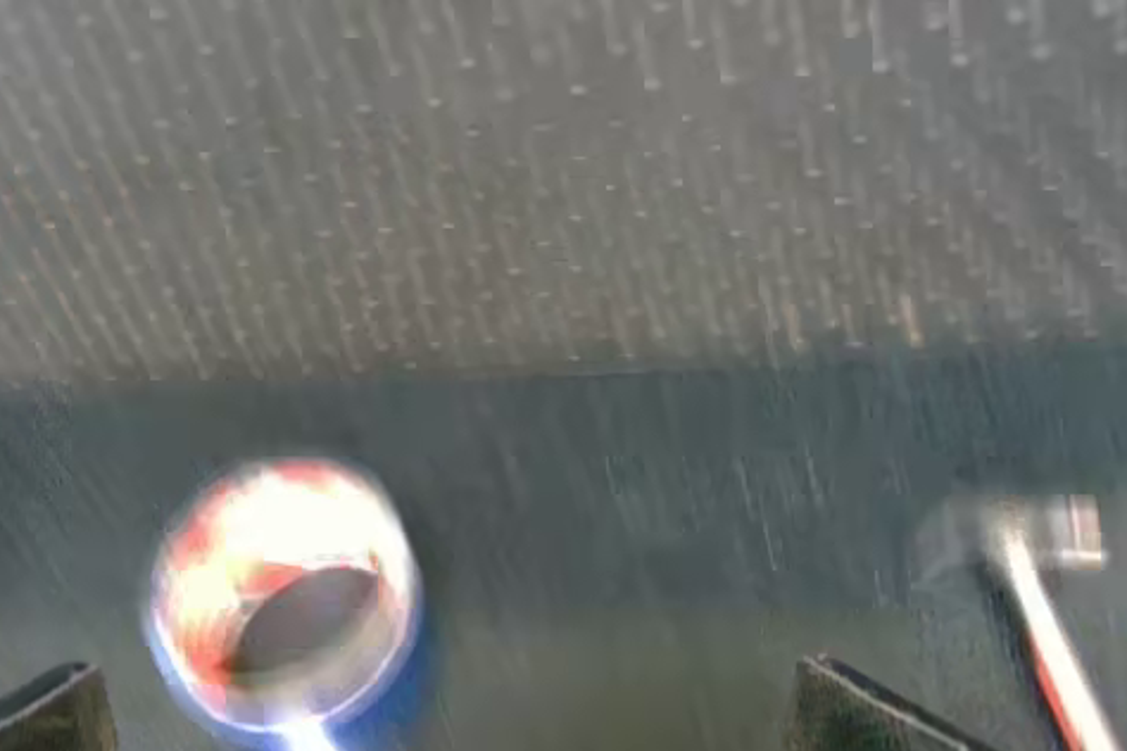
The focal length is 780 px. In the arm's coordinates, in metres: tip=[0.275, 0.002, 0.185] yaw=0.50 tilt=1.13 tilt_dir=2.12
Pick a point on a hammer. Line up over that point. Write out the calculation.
Hammer: at (1037, 621)
Going straight down, the gripper lands: below the picture
Offset right in the picture ≈ 0.181 m
Offset up in the picture ≈ 0.074 m
Picture right, in the arm's axes = (cos(yaw), sin(yaw)) = (cos(0.50), sin(0.50)) = (0.878, 0.479)
Picture up, in the arm's axes = (-sin(yaw), cos(yaw)) = (-0.479, 0.878)
Move = offset right × picture right + offset up × picture up = 0.181 × (0.878, 0.479) + 0.074 × (-0.479, 0.878) = (0.123, 0.152) m
New position = tip + move = (0.275, 0.002) + (0.123, 0.152) = (0.398, 0.154) m
Length of the move = √(0.123² + 0.152²) = 0.196 m
Already lined up (within 0.02 m)? 0.196 ≥ 0.02, so no
